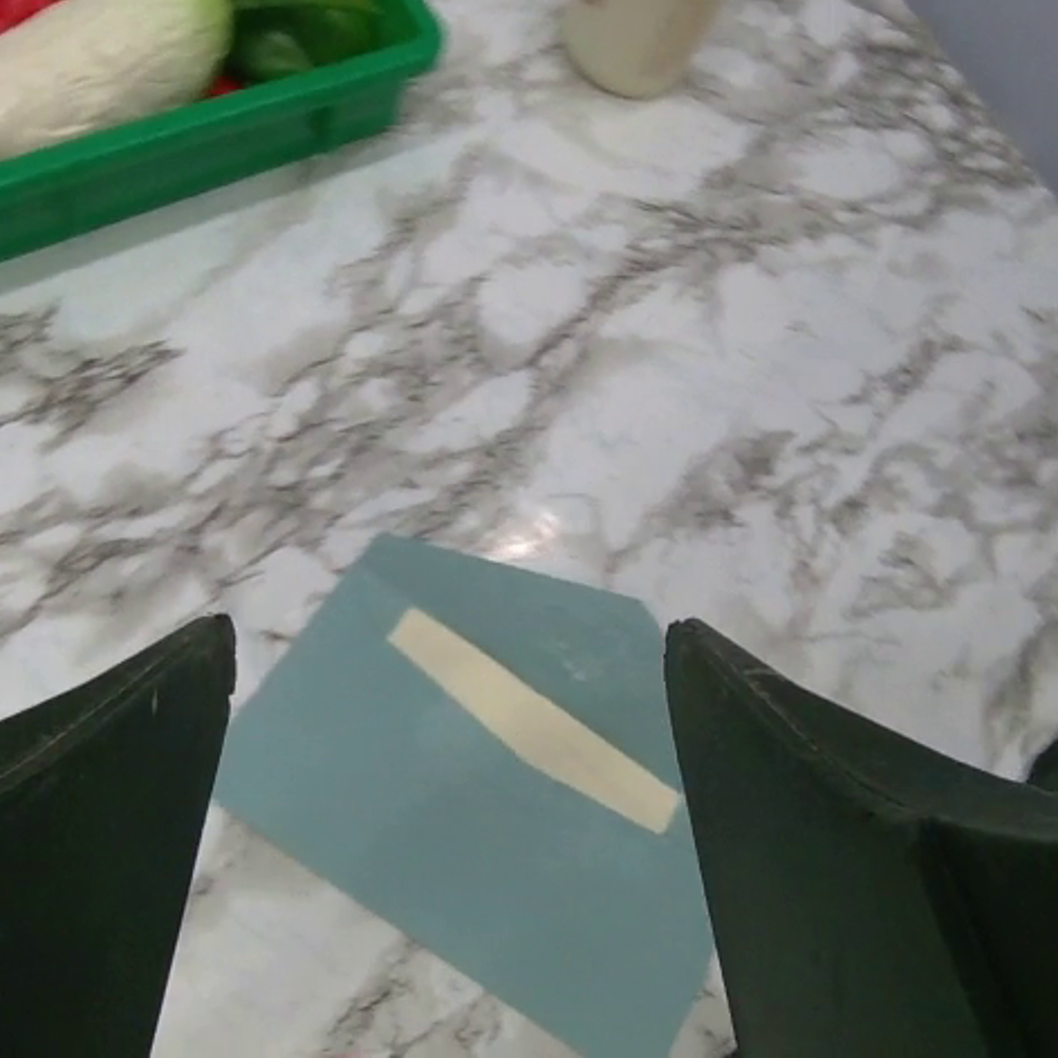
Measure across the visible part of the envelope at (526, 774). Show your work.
Real size ≈ 16.6 cm
Endpoints: (415, 938), (640, 609)
Size in the image = √((640 − 415)² + (938 − 609)²) = 399 px
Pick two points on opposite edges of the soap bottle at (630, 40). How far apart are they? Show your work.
Real size ≈ 7.7 cm
Endpoints: (563, 40), (702, 40)
Size in the image = 702 − 563 = 139 px
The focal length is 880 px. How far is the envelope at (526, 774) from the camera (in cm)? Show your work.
Distance = focal length × real size ÷ size in the image = 880 × 16.6 ÷ 399 = 36.6 cm
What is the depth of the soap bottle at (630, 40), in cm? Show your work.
Distance = focal length × real size ÷ size in the image = 880 × 7.7 ÷ 139 = 48.7 cm
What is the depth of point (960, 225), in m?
0.55
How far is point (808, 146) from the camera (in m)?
0.53
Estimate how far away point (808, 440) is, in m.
0.46
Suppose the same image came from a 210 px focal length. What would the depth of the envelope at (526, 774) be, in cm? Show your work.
Distance = focal length × real size ÷ size in the image = 210 × 16.6 ÷ 399 = 8.7 cm
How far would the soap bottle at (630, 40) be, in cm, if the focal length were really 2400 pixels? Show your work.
Distance = focal length × real size ÷ size in the image = 2400 × 7.7 ÷ 139 = 132.9 cm
